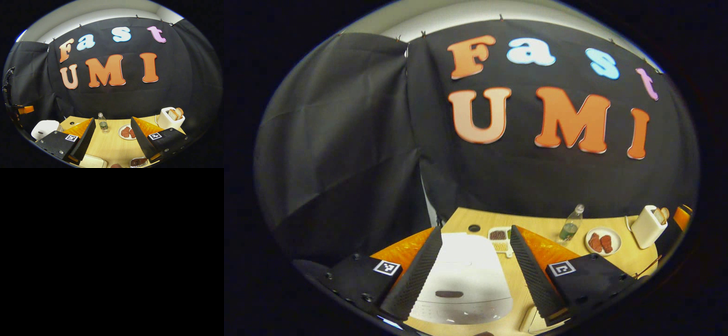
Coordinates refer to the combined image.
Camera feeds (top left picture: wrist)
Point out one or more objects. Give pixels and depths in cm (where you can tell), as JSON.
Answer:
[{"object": "wooden table", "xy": [110, 144]}, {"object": "plastic bottle", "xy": [103, 126], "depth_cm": 44.9}, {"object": "pale flat box", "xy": [92, 162]}, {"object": "rice cooker", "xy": [44, 129]}]

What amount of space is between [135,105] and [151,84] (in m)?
0.279

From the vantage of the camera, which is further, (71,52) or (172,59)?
(71,52)

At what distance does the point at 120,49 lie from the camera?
0.628m

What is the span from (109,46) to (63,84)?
2.409 ft

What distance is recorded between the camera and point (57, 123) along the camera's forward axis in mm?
380

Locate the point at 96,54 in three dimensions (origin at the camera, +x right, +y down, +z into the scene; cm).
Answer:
(-15.3, -32.9, 67.3)

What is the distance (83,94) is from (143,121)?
757 millimetres

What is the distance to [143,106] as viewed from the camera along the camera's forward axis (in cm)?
67.6

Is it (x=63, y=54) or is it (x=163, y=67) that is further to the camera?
(x=63, y=54)

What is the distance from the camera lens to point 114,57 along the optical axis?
0.648 m

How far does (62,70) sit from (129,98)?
2.769 feet

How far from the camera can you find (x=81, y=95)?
77.9 cm

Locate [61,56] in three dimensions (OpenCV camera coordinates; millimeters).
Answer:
(-640, -407, 743)

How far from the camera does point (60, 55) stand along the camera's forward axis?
74.7cm

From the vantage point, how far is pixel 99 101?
74.8 cm

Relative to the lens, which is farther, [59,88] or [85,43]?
[59,88]

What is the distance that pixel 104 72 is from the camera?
688 millimetres
